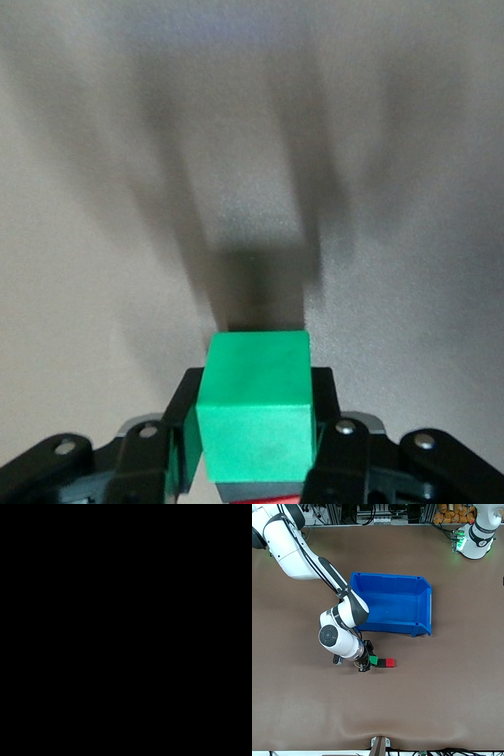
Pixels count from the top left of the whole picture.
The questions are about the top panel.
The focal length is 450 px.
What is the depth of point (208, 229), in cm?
16.2
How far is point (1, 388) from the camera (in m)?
0.191
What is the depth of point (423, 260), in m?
0.172
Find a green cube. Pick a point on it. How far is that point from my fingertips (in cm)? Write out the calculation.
Where the fingertips would meet: at (258, 391), depth ≈ 16.4 cm
Green cube: at (257, 417), depth ≈ 13.0 cm
Forward = object depth − fingertip depth = 13.0 − 16.4 = -3.4 cm
Right of the fingertips ≈ 0.2 cm
Down from the fingertips ≈ -0.4 cm
Total distance = √(forward² + right² + down²) = √((-3.4)² + 0.2² + (-0.4)²) = 3.4 cm
